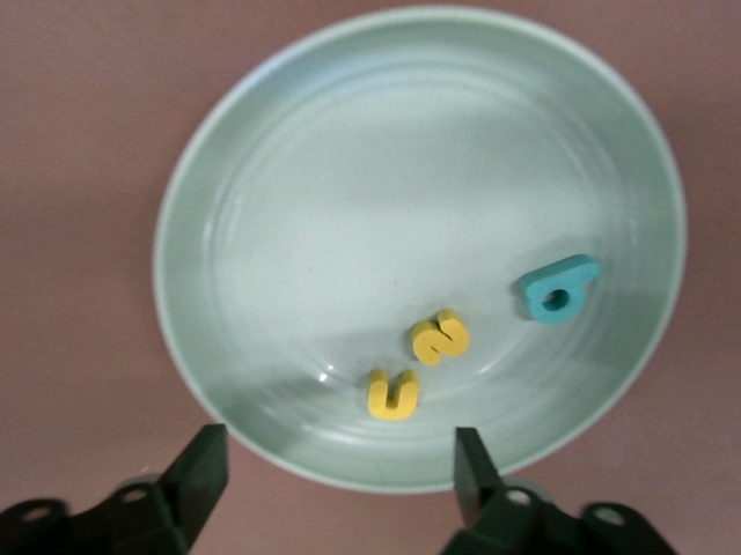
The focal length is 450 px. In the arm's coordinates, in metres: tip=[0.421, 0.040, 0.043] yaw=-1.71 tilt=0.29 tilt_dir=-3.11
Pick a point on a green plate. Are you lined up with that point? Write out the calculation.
Green plate: pixel (288, 152)
Going straight down, the gripper lands at: (343, 369)
Error right in the image: about -0.017 m
Error up in the image: about 0.098 m
Image right, in the arm's axes = (cos(yaw), sin(yaw)) = (cos(-1.71), sin(-1.71)) = (-0.139, -0.990)
Image up, in the arm's axes = (-sin(yaw), cos(yaw)) = (0.990, -0.139)
Move = error right * image right + error up * image up = -0.017 * (-0.139, -0.990) + 0.098 * (0.990, -0.139) = (0.099, 0.003) m
Goal = tip + move = (0.421, 0.040) + (0.099, 0.003) = (0.520, 0.043) m
Distance to move = sqrt(0.099^2 + 0.003^2) = 0.099 m
Lined up (within 0.02 m)? 0.099 >= 0.02, so no
